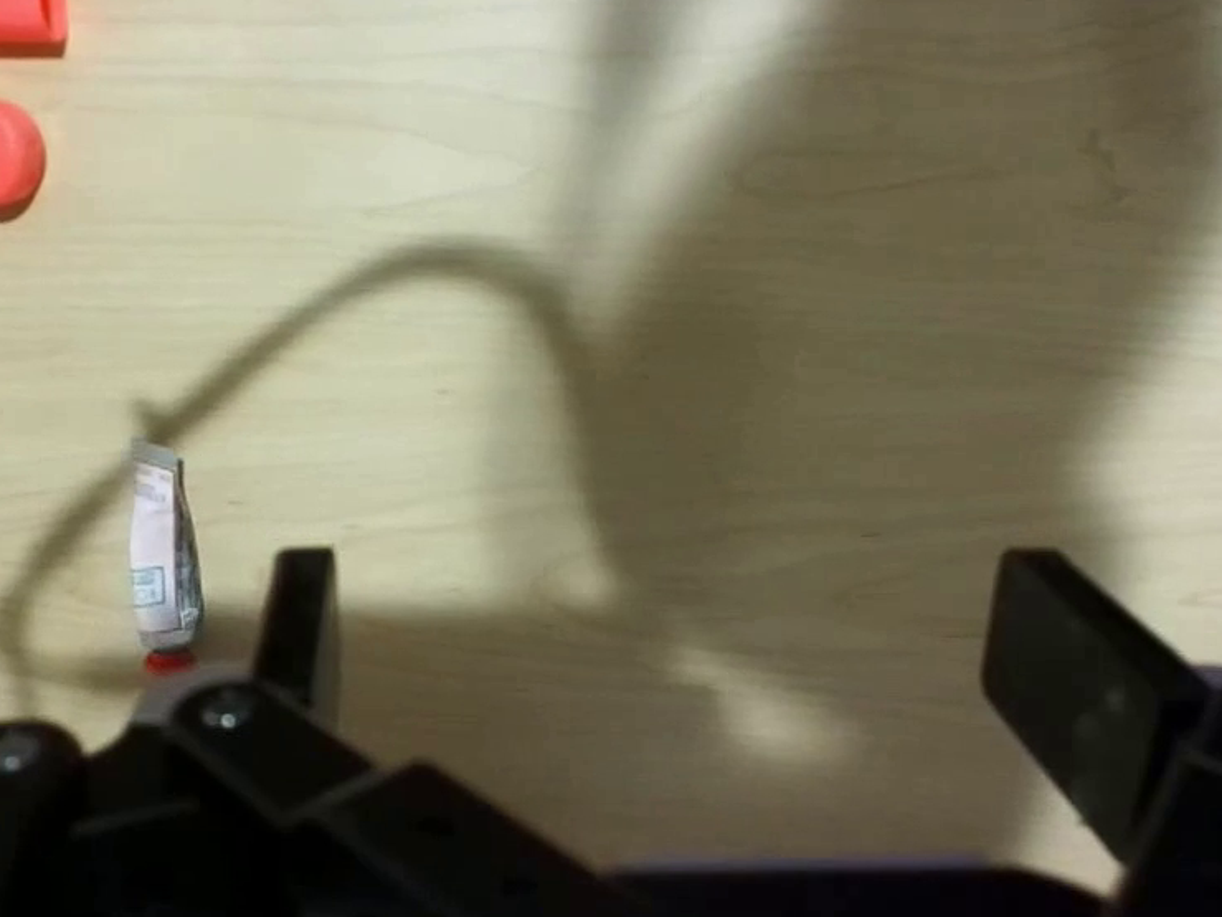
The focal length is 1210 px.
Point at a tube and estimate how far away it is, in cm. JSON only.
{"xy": [165, 559], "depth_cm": 40.1}
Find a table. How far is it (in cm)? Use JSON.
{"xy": [304, 209], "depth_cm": 38.7}
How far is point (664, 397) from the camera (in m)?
0.393
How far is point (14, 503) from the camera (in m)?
0.423
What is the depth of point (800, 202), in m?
0.372
